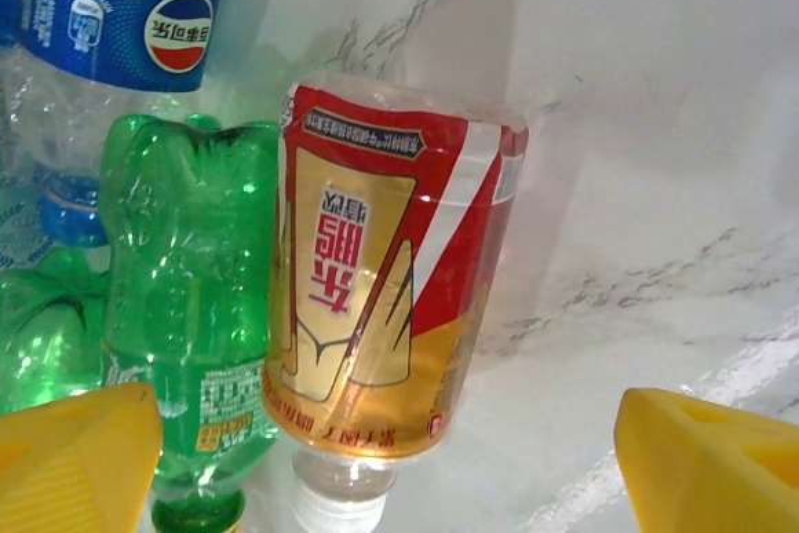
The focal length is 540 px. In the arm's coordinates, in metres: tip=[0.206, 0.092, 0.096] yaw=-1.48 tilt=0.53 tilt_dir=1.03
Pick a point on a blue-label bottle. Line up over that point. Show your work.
Blue-label bottle: pixel (117, 3)
Where the gripper would land: (467, 333)
Offset right in the image ≈ -0.102 m
Offset up in the image ≈ 0.087 m
Image right, in the arm's axes = (cos(yaw), sin(yaw)) = (cos(-1.48), sin(-1.48)) = (0.091, -0.996)
Image up, in the arm's axes = (-sin(yaw), cos(yaw)) = (0.996, 0.091)
Move = offset right × image right + offset up × image up = -0.102 × (0.091, -0.996) + 0.087 × (0.996, 0.091) = (0.077, 0.110) m
New position = tip + move = (0.206, 0.092) + (0.077, 0.110) = (0.283, 0.202) m
Distance to move = √(0.077² + 0.110²) = 0.134 m
Already lined up (within 0.02 m)? 0.134 ≥ 0.02, so no
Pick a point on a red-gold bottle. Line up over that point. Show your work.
Red-gold bottle: pixel (379, 272)
Where the gripper would land: (467, 333)
Offset right in the image ≈ -0.016 m
Offset up in the image ≈ 0.018 m
Image right, in the arm's axes = (cos(yaw), sin(yaw)) = (cos(-1.48), sin(-1.48)) = (0.091, -0.996)
Image up, in the arm's axes = (-sin(yaw), cos(yaw)) = (0.996, 0.091)
Move = offset right × image right + offset up × image up = -0.016 × (0.091, -0.996) + 0.018 × (0.996, 0.091) = (0.016, 0.018) m
New position = tip + move = (0.206, 0.092) + (0.016, 0.018) = (0.222, 0.110) m
Distance to move = √(0.016² + 0.018²) = 0.024 m
Already lined up (within 0.02 m)? 0.024 ≥ 0.02, so no
